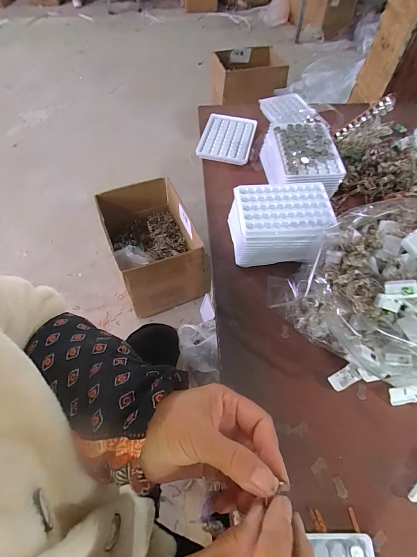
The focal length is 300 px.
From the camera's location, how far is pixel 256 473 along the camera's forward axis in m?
0.192

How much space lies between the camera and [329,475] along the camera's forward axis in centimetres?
30.4

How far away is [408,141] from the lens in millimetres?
590

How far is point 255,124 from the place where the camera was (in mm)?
602

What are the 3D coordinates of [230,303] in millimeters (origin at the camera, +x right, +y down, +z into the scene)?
(30, 34, 405)

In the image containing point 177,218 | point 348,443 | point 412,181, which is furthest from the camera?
point 177,218

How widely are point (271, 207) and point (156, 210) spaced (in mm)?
915

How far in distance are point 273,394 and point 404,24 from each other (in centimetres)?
136.7

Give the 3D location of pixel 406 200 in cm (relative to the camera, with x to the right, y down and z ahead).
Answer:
(31.8, -12.6, 48.5)

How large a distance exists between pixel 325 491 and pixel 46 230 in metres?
1.483

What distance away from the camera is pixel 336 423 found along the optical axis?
12.92 inches

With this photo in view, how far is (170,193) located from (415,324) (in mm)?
1009

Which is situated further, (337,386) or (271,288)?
(271,288)

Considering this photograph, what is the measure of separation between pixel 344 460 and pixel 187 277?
0.807 metres

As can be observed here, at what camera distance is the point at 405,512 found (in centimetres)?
29.1

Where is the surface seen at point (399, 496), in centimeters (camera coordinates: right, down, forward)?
(18.9, 21.5, 29.7)

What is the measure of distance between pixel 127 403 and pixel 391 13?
61.18 inches

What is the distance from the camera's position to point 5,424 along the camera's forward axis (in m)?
0.194

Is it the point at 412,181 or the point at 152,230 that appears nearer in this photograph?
the point at 412,181

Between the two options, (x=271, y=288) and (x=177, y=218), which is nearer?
(x=271, y=288)

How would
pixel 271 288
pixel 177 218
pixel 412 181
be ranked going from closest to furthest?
pixel 271 288, pixel 412 181, pixel 177 218

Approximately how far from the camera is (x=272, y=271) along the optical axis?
0.432m

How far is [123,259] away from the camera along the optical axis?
96.7 centimetres
